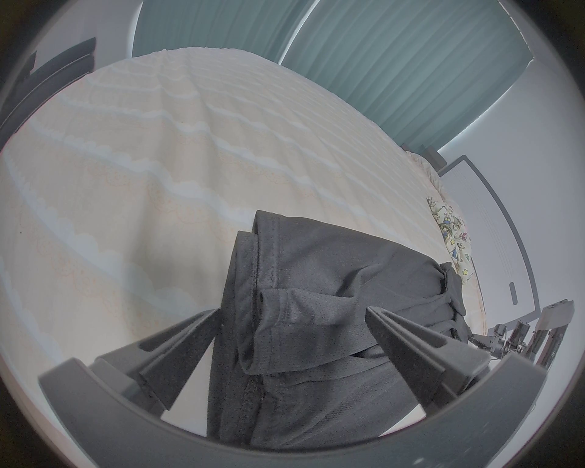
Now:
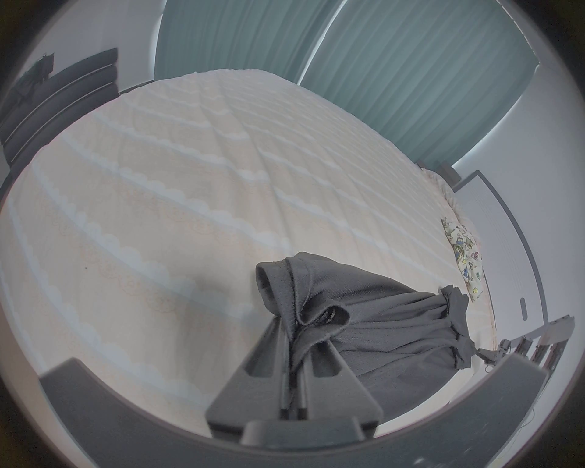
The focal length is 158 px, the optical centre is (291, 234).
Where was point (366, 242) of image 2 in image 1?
[336, 204]
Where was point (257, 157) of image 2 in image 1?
[202, 111]
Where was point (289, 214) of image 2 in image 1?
[229, 164]
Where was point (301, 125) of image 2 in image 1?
[269, 91]
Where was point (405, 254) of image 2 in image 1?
[389, 225]
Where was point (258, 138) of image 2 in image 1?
[212, 97]
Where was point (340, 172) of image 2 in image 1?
[309, 133]
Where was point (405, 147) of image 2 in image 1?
[389, 130]
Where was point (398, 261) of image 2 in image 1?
[380, 231]
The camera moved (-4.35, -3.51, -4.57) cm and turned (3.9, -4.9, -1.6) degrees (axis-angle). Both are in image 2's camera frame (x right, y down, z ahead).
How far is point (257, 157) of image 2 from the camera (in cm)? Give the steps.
Match in image 1: (202, 111)
Lens distortion: too large to triangulate
Estimated depth ~ 21.7 cm
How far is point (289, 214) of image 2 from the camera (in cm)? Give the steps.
Match in image 1: (229, 164)
Lens distortion: too large to triangulate
Estimated depth ~ 19.5 cm
